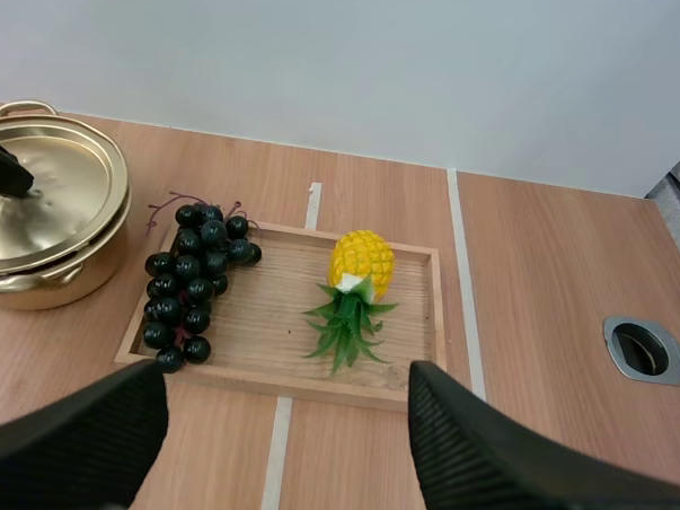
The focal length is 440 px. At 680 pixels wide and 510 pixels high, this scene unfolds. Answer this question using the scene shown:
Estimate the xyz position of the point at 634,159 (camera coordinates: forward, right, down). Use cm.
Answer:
(51.9, 35.0, -11.3)

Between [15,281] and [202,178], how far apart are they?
0.234 m

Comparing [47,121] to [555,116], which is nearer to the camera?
[47,121]

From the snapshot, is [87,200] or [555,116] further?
[555,116]

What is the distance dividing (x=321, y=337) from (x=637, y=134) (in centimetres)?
42.9

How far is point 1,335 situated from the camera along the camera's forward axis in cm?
35.1

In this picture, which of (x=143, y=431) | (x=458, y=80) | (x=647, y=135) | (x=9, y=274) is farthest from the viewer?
(x=647, y=135)

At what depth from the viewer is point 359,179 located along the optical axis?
51.6 cm

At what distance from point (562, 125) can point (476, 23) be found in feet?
0.532

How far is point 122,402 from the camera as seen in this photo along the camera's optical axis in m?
0.094

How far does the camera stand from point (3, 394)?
1.066 feet

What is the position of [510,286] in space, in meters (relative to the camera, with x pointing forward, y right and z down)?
(0.449, 0.175, 0.032)

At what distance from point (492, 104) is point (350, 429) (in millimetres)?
365

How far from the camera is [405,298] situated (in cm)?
41.3

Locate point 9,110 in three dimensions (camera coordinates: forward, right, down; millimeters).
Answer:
(388, -296, -130)

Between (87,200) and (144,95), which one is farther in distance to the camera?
(144,95)

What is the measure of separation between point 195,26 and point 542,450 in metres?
0.475

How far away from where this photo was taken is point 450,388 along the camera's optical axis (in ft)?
0.315

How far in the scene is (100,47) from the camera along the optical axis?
17.87 inches

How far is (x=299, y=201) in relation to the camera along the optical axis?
48.3 centimetres

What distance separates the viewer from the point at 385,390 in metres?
0.341

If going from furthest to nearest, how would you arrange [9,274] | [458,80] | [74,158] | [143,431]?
[458,80], [74,158], [9,274], [143,431]

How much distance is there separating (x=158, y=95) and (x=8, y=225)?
236mm
